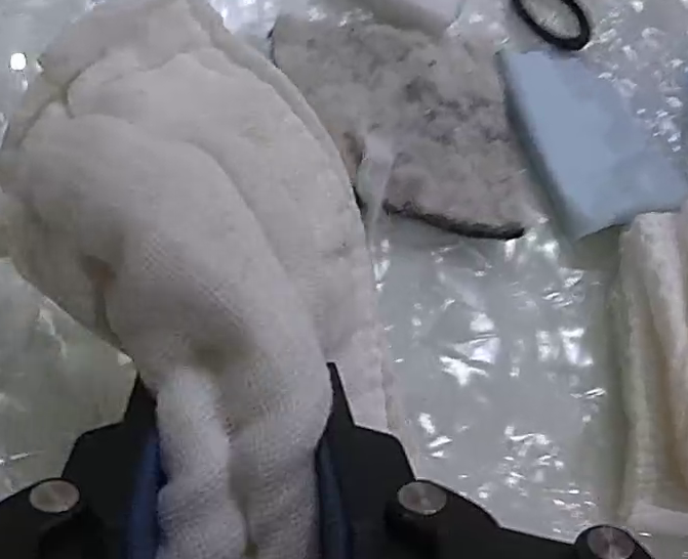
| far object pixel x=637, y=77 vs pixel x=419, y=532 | pixel x=637, y=77 |
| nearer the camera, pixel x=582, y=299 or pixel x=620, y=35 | pixel x=582, y=299 |
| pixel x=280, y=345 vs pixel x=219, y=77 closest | pixel x=280, y=345 |
